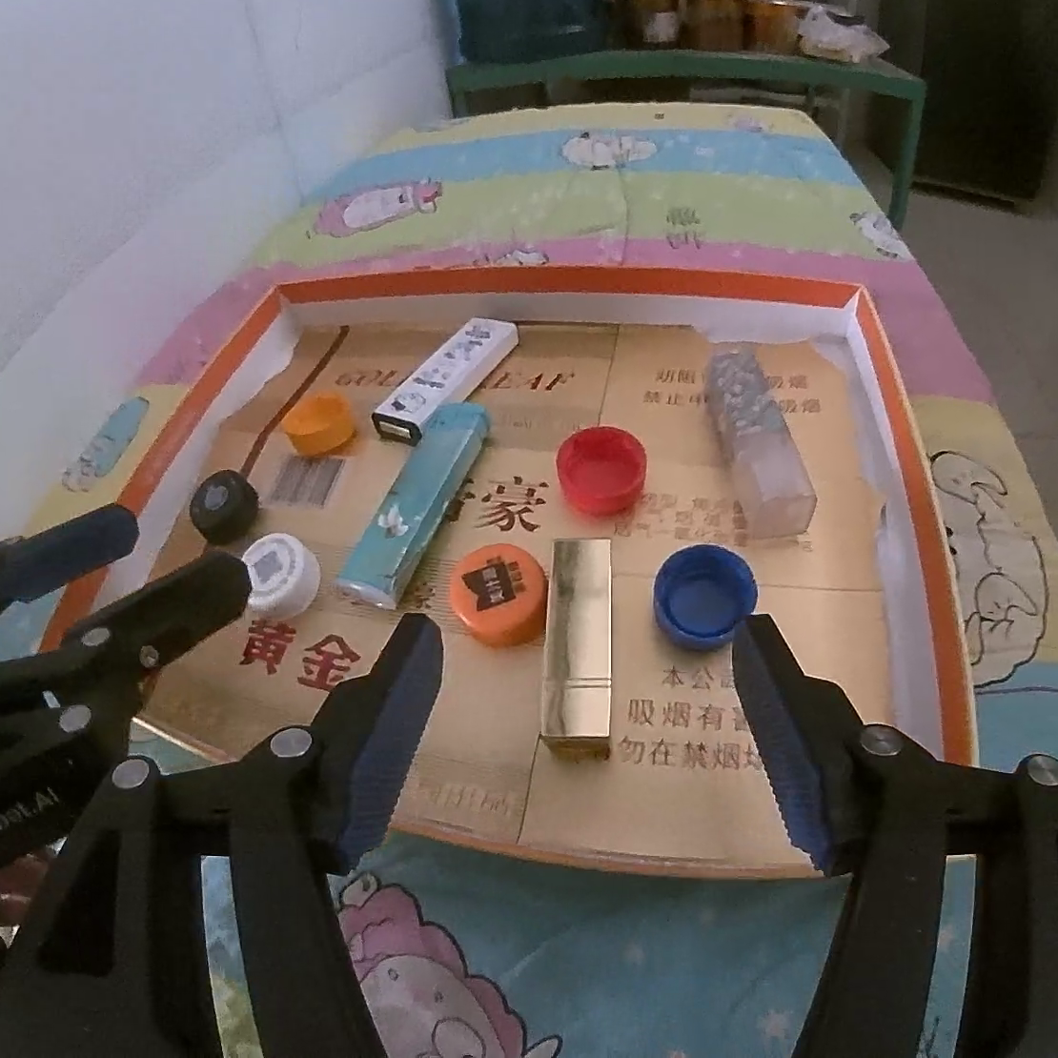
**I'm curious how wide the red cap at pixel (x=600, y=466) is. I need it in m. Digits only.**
0.03

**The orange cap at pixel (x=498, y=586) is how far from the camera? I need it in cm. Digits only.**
17

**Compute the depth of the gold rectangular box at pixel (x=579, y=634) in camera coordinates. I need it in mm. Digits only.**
157

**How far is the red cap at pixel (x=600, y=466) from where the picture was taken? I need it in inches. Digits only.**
8

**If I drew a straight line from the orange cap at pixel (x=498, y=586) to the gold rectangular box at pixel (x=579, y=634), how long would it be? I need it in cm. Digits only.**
3

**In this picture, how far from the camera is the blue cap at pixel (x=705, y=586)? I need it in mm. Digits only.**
171

